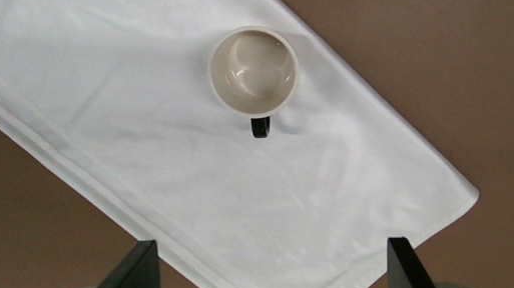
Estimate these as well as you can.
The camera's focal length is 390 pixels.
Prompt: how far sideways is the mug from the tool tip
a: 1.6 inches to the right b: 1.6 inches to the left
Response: b: 1.6 inches to the left

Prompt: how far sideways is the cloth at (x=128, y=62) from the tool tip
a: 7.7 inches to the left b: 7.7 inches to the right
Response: a: 7.7 inches to the left

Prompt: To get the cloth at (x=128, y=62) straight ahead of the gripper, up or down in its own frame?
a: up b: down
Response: a: up

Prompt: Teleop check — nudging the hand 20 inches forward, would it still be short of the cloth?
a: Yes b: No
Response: b: No

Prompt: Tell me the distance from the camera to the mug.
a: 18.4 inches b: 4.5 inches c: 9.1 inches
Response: a: 18.4 inches

